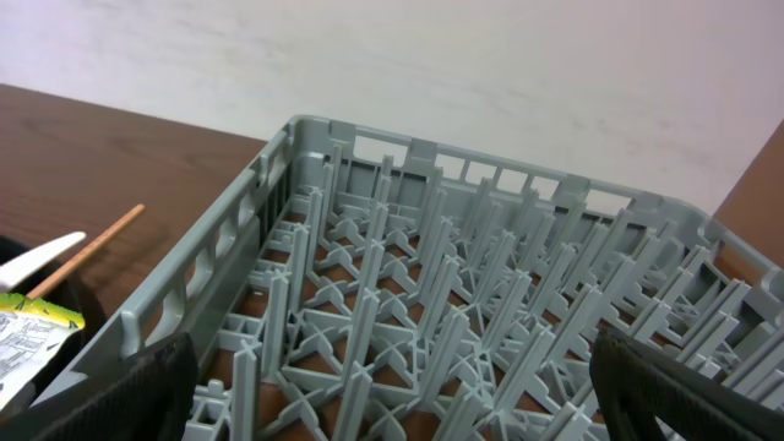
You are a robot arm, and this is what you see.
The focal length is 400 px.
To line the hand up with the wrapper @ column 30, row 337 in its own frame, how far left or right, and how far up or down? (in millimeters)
Left 202 millimeters and down 82 millimeters
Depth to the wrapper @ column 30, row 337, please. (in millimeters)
About 222 millimeters
